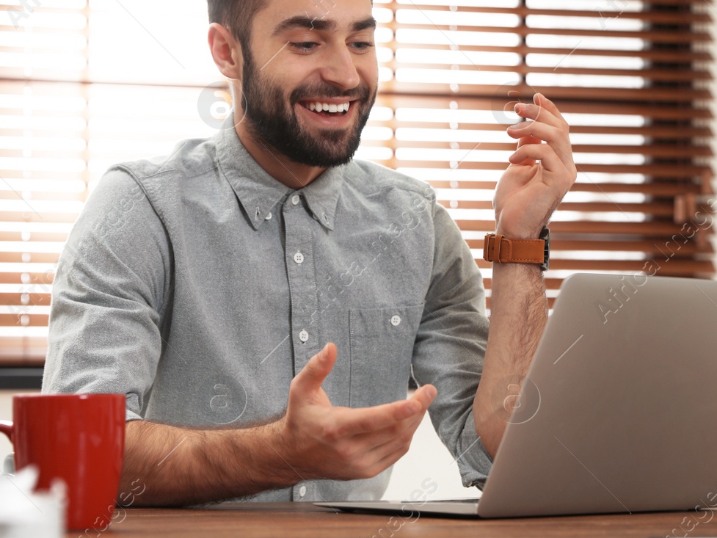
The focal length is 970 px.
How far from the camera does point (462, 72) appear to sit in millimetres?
2390

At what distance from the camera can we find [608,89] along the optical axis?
8.12 ft

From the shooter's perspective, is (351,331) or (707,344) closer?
(707,344)

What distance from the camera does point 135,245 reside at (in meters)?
1.33

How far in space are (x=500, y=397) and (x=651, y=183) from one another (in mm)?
1368

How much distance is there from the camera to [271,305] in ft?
4.62

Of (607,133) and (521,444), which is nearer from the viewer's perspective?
(521,444)

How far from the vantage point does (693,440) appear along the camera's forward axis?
921mm

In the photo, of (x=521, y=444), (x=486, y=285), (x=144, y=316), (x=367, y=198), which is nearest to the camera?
(x=521, y=444)

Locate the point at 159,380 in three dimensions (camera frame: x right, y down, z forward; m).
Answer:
(-0.29, 0.16, 1.41)

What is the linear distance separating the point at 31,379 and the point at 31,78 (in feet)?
2.16

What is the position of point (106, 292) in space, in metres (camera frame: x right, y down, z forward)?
(-0.32, 0.03, 1.25)

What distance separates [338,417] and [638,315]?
0.28 metres

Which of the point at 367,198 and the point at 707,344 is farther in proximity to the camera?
the point at 367,198

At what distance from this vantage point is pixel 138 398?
118 centimetres

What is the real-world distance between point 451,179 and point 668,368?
4.94 ft

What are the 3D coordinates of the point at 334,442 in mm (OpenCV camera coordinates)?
(-22, 162, 911)

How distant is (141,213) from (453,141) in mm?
1160

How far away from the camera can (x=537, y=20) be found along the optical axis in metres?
2.46

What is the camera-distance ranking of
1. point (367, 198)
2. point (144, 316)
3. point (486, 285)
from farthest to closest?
1. point (486, 285)
2. point (367, 198)
3. point (144, 316)

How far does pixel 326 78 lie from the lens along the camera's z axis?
4.99 feet

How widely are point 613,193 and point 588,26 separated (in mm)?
433

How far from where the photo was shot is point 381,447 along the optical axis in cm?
94
